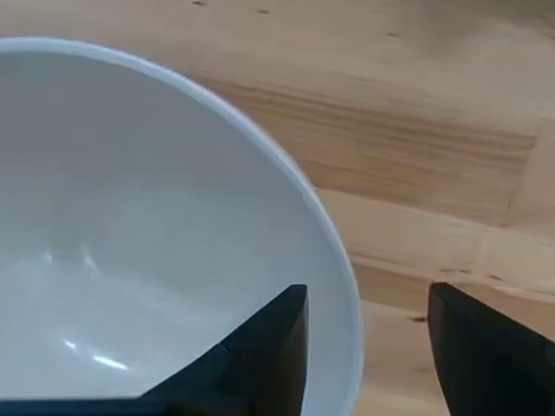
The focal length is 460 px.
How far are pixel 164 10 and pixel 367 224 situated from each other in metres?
0.112

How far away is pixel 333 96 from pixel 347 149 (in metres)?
0.021

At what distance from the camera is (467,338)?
78mm

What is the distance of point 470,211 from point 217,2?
0.410 feet

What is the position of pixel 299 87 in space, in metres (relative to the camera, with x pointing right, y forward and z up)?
(0.009, 0.176, 0.046)

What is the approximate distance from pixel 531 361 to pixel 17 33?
206 mm

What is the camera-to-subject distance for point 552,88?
159 mm

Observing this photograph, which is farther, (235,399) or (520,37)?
(520,37)

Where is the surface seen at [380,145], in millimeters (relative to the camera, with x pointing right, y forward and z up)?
(40, 177, 24)

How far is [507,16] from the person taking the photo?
15.6 centimetres

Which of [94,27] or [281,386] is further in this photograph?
[94,27]

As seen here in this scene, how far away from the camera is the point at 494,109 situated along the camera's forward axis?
6.50 inches

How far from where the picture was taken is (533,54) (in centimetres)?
15.8

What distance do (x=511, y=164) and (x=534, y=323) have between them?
0.235ft

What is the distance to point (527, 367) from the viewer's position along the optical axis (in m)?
0.061

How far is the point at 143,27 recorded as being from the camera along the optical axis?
180 mm

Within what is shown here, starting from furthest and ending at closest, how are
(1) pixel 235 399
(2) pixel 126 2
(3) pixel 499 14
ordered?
1. (2) pixel 126 2
2. (3) pixel 499 14
3. (1) pixel 235 399

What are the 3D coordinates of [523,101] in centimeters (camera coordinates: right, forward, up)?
(9.1, 16.2, 4.0)

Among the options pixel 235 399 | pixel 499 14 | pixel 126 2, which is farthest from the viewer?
pixel 126 2

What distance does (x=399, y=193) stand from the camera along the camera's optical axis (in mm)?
180

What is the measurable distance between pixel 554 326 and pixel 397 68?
12.8cm

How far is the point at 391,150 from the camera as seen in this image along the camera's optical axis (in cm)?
17.6

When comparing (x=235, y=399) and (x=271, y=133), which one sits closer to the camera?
(x=235, y=399)
